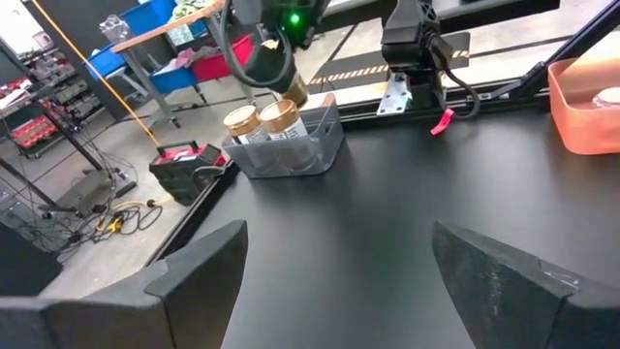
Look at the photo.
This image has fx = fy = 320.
Q1. If you kept only the pixel columns with index below width / 2, would the orange bin at pixel (x=588, y=124) still be visible?
A1. no

Q2. Would a leftward sideways sweep of the gripper, in the camera's view, be the direction that could clip the lid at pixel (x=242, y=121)?
A2. yes

